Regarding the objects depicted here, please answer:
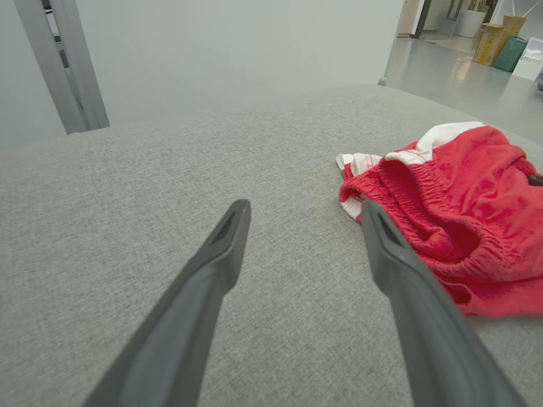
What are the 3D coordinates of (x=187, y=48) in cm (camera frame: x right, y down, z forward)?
(-17.4, -32.2, 57.5)

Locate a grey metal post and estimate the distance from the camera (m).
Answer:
(65, 68), 0.482 m

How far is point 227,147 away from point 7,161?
18.6 cm

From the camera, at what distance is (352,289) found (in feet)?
0.521

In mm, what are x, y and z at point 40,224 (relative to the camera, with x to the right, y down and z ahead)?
(-145, 13, 183)

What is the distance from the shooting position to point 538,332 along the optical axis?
0.149m

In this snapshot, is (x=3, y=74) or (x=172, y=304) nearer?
(x=172, y=304)

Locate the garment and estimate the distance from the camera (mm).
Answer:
(478, 214), 167 mm

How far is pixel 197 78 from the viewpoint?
62.1 cm

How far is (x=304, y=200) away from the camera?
213 mm

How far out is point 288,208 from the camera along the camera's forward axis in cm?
20.5

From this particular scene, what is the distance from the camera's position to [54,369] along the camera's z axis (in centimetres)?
12.1

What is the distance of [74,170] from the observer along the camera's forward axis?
0.760ft

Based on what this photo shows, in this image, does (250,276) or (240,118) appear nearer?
(250,276)

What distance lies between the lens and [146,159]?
0.247m

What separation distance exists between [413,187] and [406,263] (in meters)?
0.137

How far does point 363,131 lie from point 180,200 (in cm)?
22.9

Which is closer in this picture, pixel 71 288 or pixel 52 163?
pixel 71 288

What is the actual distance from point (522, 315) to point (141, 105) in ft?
2.176
